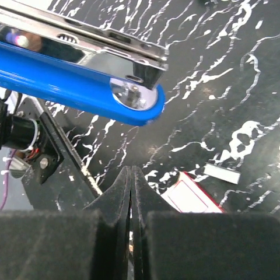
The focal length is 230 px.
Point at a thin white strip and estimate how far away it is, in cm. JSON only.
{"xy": [222, 173], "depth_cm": 24.6}
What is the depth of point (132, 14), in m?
0.374
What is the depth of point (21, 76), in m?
0.108
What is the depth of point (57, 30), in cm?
9.6
